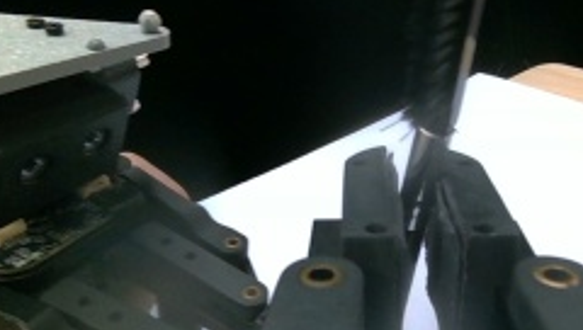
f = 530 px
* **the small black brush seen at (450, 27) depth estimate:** 3.1 in
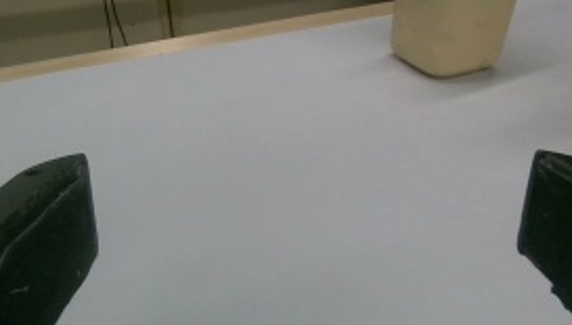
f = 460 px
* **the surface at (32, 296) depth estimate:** 2.7 in
